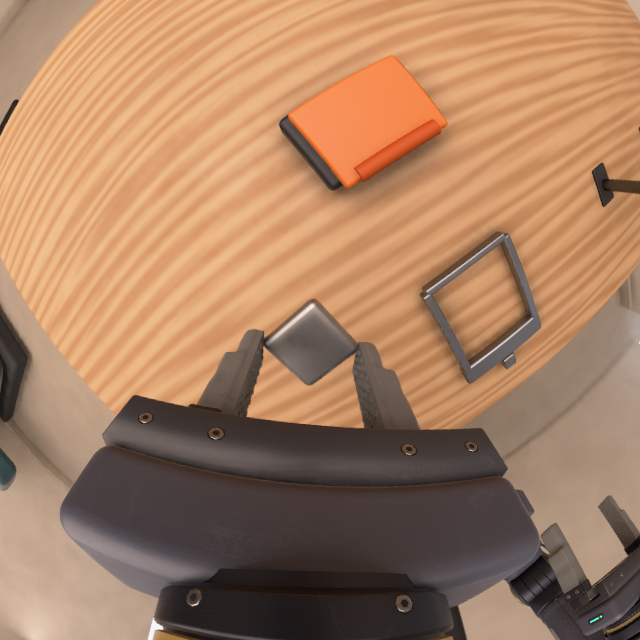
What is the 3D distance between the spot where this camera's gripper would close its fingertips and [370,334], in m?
0.171

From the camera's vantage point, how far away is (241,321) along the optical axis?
0.312 meters

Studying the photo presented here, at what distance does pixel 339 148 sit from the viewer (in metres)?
0.210

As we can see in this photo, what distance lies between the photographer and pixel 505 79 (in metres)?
0.203

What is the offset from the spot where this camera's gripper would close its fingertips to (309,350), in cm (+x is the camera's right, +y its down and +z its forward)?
(0.0, -0.1, -0.9)

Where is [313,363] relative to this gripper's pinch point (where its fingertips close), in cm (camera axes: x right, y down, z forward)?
(0.2, 0.6, -0.6)

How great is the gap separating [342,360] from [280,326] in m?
0.039

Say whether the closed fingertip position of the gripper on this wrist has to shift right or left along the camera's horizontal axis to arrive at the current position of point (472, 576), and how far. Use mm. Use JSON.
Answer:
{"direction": "right", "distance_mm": 37}

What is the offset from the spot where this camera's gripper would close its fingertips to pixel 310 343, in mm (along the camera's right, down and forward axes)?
(1, -5, -11)

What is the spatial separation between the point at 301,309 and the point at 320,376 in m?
0.041

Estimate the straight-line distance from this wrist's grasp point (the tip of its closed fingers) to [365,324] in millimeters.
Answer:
164

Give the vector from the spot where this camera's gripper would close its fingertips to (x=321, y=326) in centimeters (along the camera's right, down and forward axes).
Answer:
(0.7, -1.5, -1.4)

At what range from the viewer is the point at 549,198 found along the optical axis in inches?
10.16

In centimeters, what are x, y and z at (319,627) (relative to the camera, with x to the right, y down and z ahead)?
(0.0, 4.0, 2.2)

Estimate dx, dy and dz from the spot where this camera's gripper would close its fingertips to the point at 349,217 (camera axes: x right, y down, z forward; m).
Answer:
(0.036, -0.121, 0.111)

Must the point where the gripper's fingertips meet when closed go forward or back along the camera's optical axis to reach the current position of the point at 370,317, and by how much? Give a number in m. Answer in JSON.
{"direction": "forward", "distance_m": 0.151}

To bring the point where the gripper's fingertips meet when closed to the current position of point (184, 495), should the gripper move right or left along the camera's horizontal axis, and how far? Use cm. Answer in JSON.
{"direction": "left", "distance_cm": 2.1}

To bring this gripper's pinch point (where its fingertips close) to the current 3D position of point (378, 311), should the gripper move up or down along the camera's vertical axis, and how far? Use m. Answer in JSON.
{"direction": "up", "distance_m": 0.027}

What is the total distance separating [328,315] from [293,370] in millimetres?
38

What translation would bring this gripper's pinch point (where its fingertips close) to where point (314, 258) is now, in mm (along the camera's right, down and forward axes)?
(0, -81, 126)
